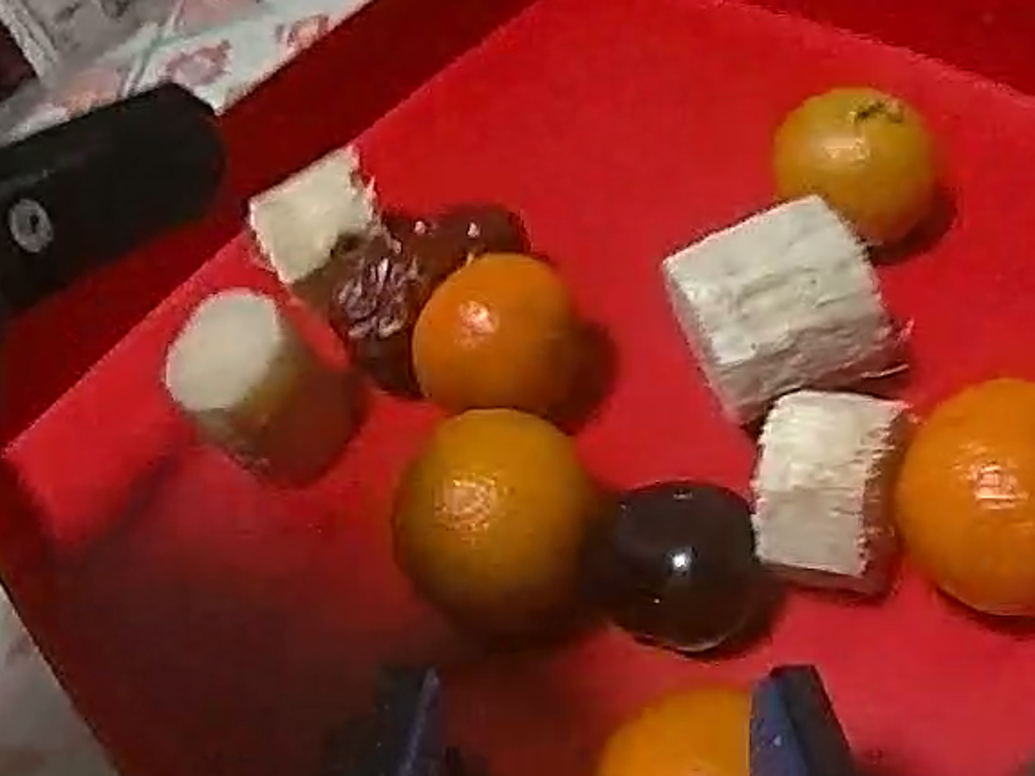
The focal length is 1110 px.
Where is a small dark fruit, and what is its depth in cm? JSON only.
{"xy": [671, 563], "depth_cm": 16.5}
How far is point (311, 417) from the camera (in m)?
0.212
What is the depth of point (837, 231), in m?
0.181
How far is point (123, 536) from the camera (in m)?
0.226
